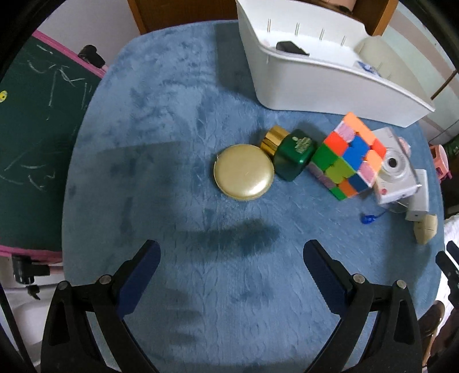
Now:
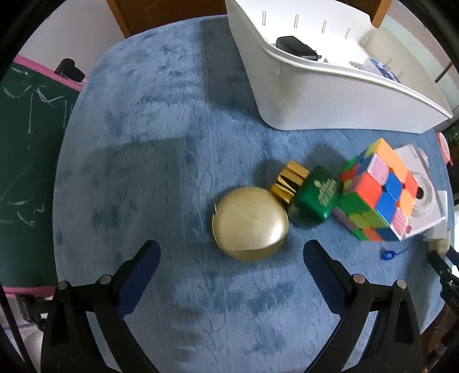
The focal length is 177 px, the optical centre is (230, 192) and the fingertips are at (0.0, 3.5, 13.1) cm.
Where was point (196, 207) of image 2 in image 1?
[202, 159]
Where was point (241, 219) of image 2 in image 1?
[236, 167]
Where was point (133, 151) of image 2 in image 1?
[154, 119]
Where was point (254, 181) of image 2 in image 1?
[249, 143]
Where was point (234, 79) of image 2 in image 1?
[240, 72]
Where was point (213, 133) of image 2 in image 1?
[220, 109]
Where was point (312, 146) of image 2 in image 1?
[297, 123]
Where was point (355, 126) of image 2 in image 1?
[337, 112]
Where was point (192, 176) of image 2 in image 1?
[201, 137]
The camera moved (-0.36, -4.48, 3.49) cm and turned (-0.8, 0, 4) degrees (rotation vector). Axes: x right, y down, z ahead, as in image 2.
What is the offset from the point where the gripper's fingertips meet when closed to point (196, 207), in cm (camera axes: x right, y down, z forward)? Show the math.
In image 1: (202, 159)
Lens distortion: small
Corrected for the turn = (202, 159) rotated by (0.8, 0, -4) degrees = (200, 158)
Disparity in y = 158 - 207 = -49 px
Pixels from centre = 158 - 192 = -34 px
Depth = (focal length * move down - pixels from centre * move ahead) / disparity = (177 * (-4.48) - (-34) * 3.49) / (-49) = (-792.96 - (-118.66)) / (-49) = -674.3 / (-49) = 13.8 cm
Right of the camera = (x - centre x) * depth / focal length = (196 - 230) * 13.8 / 177 = -2.7 cm
Down from the camera = (y - centre y) * depth / focal length = (207 - 192) * 13.8 / 177 = 1.2 cm
Offset = (right, down, depth) - fingertips = (-2.7, 1.2, 13.8) - (0.0, 3.5, 13.1) = (-2.7, -2.3, 0.7) cm
Is that point where the fingertips would close? no
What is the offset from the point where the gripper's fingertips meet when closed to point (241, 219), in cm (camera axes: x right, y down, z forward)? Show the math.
In image 1: (236, 167)
Lens distortion: small
Corrected for the turn = (236, 167) rotated by (0.8, 0, -4) degrees = (234, 164)
Disparity in y = 164 - 219 = -55 px
Pixels from centre = 164 - 192 = -28 px
Depth = (focal length * move down - pixels from centre * move ahead) / disparity = (177 * (-4.48) - (-28) * 3.49) / (-55) = (-792.96 - (-97.72)) / (-55) = -695.24 / (-55) = 12.6 cm
Right of the camera = (x - centre x) * depth / focal length = (241 - 230) * 12.6 / 177 = 0.8 cm
Down from the camera = (y - centre y) * depth / focal length = (219 - 192) * 12.6 / 177 = 1.9 cm
Offset = (right, down, depth) - fingertips = (0.8, 1.9, 12.6) - (0.0, 3.5, 13.1) = (0.8, -1.6, -0.5) cm
Is that point where the fingertips would close? maybe
